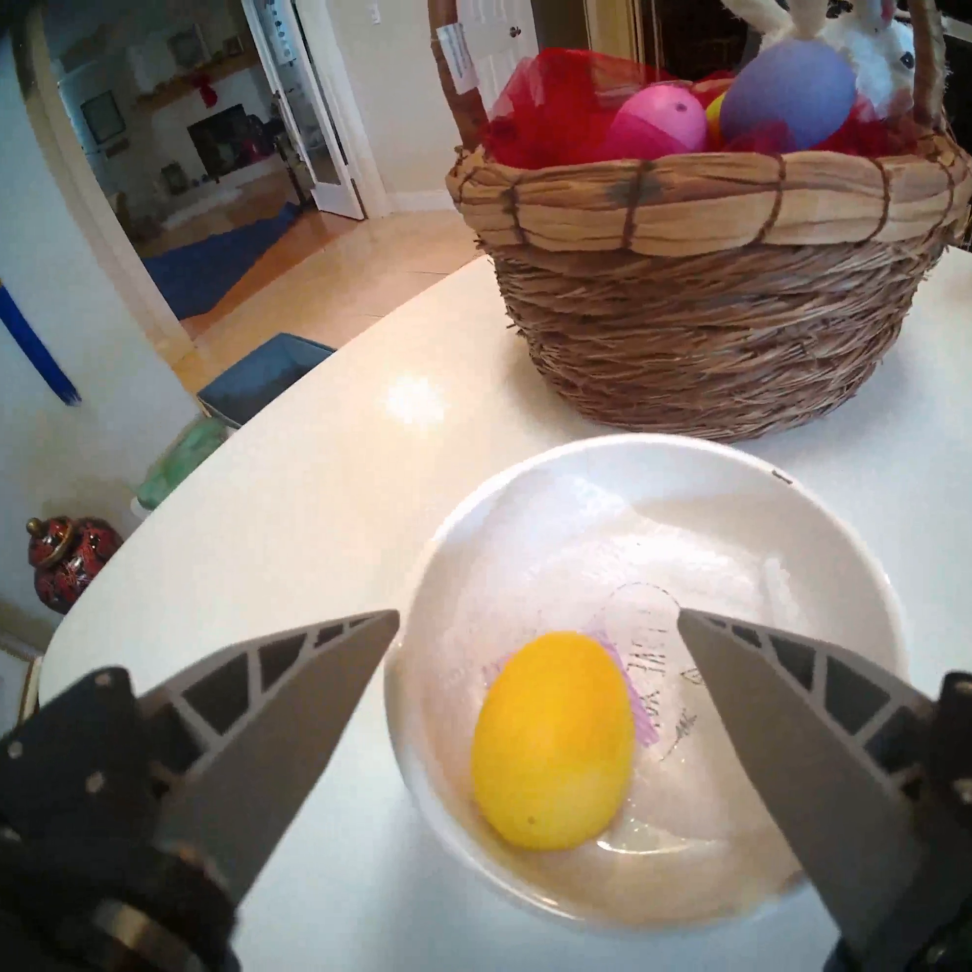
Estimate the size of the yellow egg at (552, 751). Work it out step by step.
Real size ≈ 5.4 cm
Endpoints: (536, 851), (573, 631)
Size in the image = √((573 − 536)² + (851 − 631)²) = 223 px
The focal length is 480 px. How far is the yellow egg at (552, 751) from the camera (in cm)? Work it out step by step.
Depth = focal length × real size ÷ size in the image = 480 × 5.4 ÷ 223 = 11.6 cm
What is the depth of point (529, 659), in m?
0.124
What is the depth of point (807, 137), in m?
0.151
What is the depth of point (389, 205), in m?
2.995
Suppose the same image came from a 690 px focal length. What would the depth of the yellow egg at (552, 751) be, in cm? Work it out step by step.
Depth = focal length × real size ÷ size in the image = 690 × 5.4 ÷ 223 = 16.7 cm
